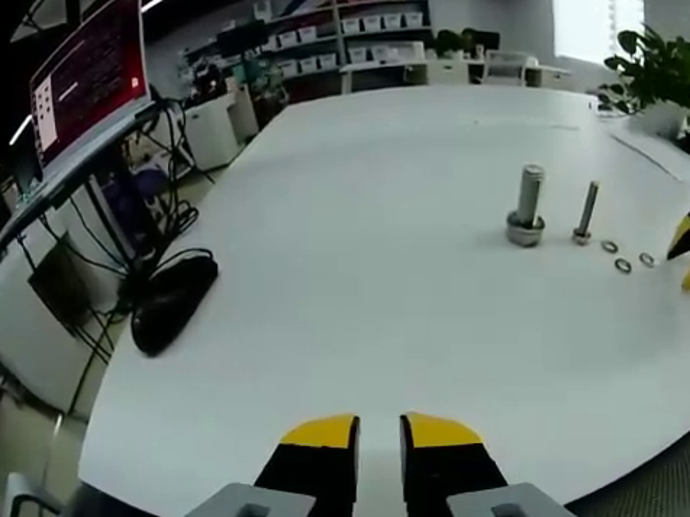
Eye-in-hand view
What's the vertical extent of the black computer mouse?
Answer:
31 mm
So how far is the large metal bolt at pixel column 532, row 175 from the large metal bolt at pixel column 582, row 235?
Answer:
85 mm
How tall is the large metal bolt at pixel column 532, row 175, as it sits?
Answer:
68 mm
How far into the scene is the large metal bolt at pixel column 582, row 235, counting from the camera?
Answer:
236 mm
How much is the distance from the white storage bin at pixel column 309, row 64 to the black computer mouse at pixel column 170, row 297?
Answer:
5045 mm
